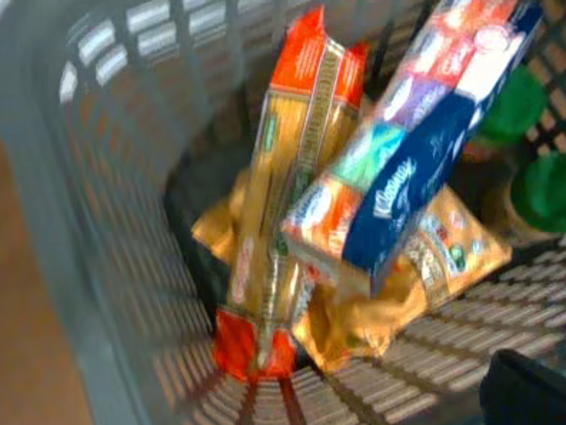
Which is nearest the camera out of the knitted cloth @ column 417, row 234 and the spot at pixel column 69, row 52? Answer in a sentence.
There isn't a knitted cloth in this view.
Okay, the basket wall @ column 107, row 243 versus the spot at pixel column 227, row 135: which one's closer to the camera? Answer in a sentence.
The basket wall @ column 107, row 243 is the nearer one.
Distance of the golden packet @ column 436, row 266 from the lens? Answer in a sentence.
The camera is 364 millimetres from the golden packet @ column 436, row 266.
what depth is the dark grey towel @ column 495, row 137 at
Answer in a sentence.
This image doesn't seem to have a dark grey towel in it.
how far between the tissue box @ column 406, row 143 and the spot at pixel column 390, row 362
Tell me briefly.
Estimated: 154 millimetres.
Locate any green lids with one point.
column 558, row 192
